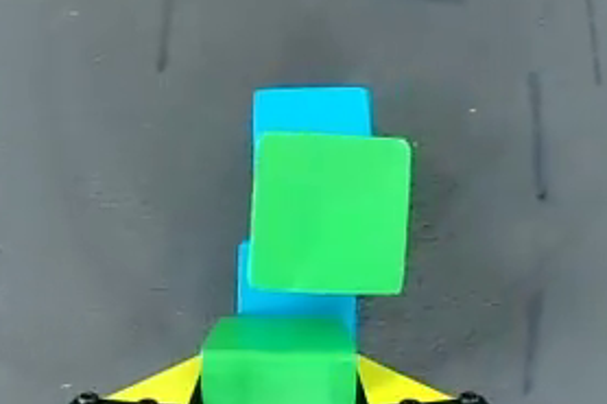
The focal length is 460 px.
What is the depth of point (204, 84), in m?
0.15
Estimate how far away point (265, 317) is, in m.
0.11
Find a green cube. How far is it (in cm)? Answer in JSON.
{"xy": [328, 193], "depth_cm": 8.6}
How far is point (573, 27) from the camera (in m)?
0.15
